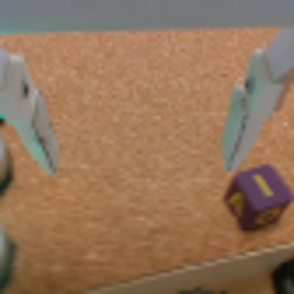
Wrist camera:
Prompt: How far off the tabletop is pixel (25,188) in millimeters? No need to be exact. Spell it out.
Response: zero millimetres

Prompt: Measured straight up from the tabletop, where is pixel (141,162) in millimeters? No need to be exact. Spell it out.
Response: zero millimetres

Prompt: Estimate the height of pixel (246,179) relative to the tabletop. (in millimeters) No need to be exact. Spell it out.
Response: thirty-seven millimetres

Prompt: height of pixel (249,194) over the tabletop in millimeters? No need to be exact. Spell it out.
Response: thirty-seven millimetres

